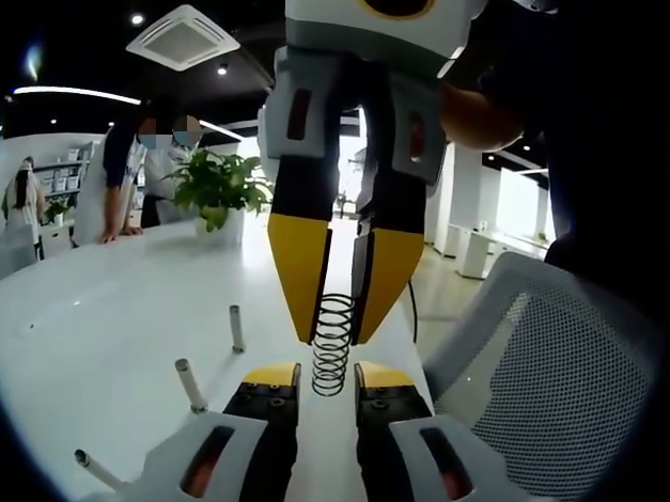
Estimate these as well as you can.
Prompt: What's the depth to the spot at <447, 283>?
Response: about 283 cm

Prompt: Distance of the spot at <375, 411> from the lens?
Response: about 7 cm

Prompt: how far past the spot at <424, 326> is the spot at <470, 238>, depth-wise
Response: about 119 cm

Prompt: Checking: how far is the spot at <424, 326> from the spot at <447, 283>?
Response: about 134 cm

